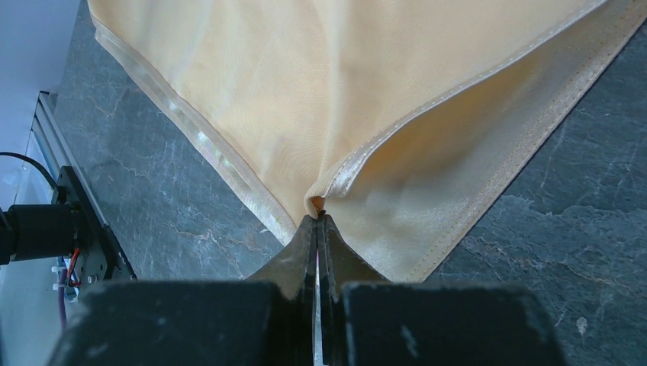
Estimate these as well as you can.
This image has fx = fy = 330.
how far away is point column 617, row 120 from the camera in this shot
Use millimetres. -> 116 millimetres.
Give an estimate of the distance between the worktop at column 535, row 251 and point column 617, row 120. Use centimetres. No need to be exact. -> 5 centimetres.
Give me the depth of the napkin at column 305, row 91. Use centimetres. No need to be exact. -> 20 centimetres.
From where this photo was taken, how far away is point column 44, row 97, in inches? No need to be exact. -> 21 inches.
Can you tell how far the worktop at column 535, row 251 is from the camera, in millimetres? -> 129 millimetres.
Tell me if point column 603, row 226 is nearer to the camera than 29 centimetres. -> Yes.
